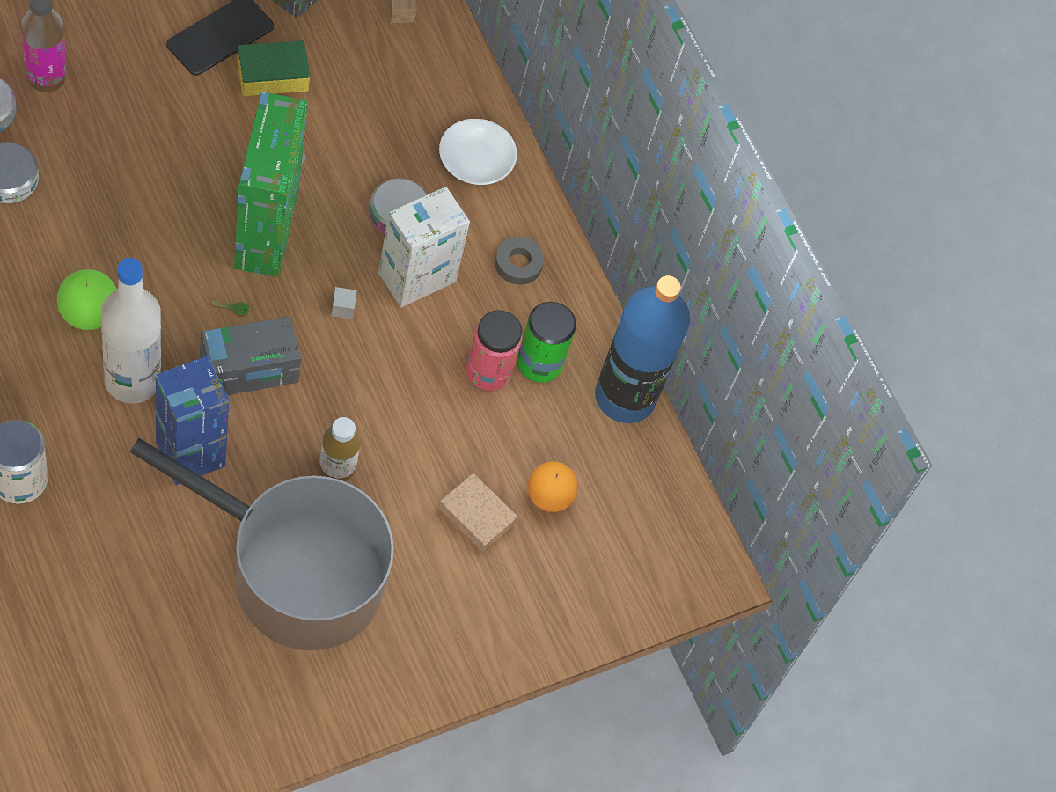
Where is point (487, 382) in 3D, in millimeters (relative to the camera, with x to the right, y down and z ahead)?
(-55, -19, 3185)

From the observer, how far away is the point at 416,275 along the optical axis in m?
3.191

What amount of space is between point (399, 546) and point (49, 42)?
86.5 cm

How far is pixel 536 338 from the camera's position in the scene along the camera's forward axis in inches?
123.14

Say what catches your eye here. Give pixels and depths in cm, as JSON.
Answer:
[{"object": "box", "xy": [423, 246], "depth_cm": 312.3}]

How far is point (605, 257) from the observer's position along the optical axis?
3.599m

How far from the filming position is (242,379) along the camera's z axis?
312.2cm

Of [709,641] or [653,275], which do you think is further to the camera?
[709,641]

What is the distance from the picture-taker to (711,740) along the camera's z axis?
12.595 ft

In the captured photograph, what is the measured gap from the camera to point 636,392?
313.8 cm

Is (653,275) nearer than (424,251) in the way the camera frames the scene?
No

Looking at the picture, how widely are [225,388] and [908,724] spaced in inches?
55.89

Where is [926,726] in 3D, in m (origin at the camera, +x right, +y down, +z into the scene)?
(0.672, 0.558, 3.904)

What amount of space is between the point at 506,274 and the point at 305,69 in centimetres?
42.7

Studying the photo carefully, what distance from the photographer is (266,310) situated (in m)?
3.221

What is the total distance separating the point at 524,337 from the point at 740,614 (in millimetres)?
477

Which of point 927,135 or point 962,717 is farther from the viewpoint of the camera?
point 927,135

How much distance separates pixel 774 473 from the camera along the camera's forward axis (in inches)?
128.03
